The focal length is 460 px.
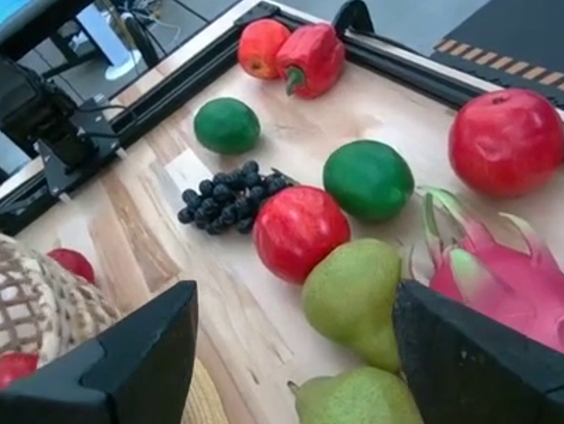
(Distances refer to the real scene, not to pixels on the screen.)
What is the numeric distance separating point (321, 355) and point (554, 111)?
0.832 feet

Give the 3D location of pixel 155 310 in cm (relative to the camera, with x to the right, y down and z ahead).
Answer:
(-2.4, 1.9, 8.5)

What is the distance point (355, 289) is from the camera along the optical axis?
316 millimetres

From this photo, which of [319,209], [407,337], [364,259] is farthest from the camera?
[319,209]

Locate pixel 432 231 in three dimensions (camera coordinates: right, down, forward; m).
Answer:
(0.113, 0.015, 0.351)

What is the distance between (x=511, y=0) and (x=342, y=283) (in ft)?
6.769

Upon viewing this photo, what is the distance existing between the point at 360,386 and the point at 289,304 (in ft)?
0.466

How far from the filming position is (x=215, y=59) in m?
0.708

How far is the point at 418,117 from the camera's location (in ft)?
1.574

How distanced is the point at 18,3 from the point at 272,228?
774 mm

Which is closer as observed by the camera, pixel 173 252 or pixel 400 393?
pixel 400 393

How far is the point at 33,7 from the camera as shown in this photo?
782mm

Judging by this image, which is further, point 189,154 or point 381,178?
point 189,154

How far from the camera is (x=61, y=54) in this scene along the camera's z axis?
3237 millimetres

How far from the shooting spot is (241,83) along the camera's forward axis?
66.7cm

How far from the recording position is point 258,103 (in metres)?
0.616

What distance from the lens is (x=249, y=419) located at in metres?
0.351

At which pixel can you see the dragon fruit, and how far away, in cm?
[511, 290], 24.9 cm
